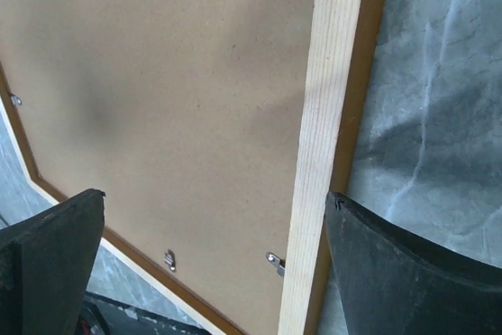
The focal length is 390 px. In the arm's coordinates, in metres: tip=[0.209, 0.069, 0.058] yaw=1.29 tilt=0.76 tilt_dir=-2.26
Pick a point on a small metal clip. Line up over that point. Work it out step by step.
Small metal clip: at (272, 257)
Where the gripper would land: (279, 148)
Error right in the picture ~ 0.003 m
Error up in the picture ~ -0.070 m
Picture right, in the arm's axes = (cos(yaw), sin(yaw)) = (cos(1.29), sin(1.29)) = (0.277, 0.961)
Picture up, in the arm's axes = (-sin(yaw), cos(yaw)) = (-0.961, 0.277)
Move = error right * picture right + error up * picture up = 0.003 * (0.277, 0.961) + (-0.070) * (-0.961, 0.277) = (0.068, -0.017) m
Target = tip + move = (0.209, 0.069) + (0.068, -0.017) = (0.277, 0.052) m
Length of the move = sqrt(0.068**2 + (-0.017)**2) = 0.070 m
Lined up to begin with (within 0.02 m)? 0.070 >= 0.02, so no
